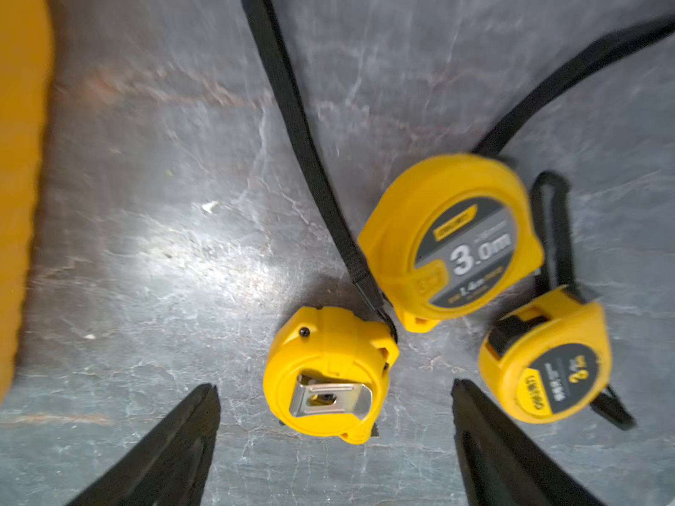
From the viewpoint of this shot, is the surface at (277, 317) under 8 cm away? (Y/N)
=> N
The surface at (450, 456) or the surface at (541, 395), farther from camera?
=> The surface at (450, 456) sits farther back.
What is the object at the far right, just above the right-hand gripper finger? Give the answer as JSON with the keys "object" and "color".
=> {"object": "tape measure", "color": "yellow and black"}
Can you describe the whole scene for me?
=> Three yellow tape measures with black straps lie on a grey, marbled surface with a bright patch of reflected light. One shows its metal clip, while the other two show dark printed labels. An orange-yellow object with a wavy edge runs along the left side, and two dark gripper fingers reach in from the bottom.
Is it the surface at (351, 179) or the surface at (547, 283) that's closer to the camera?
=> The closer one is the surface at (351, 179).
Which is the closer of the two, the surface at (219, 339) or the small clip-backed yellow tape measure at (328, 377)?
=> The small clip-backed yellow tape measure at (328, 377) is nearer.
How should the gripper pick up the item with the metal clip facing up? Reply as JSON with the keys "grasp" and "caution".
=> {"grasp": "close the fingers on opposite sides of the rounded yellow case", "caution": "avoid catching the metal clip or the black strap"}
